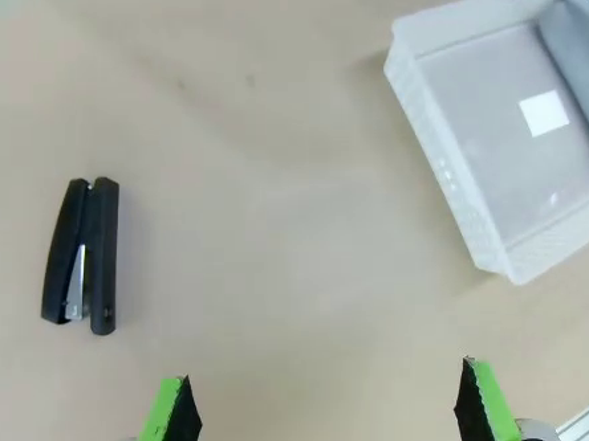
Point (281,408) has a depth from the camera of 0.368 metres.
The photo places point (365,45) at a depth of 0.402 metres.
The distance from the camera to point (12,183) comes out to 0.365 metres.
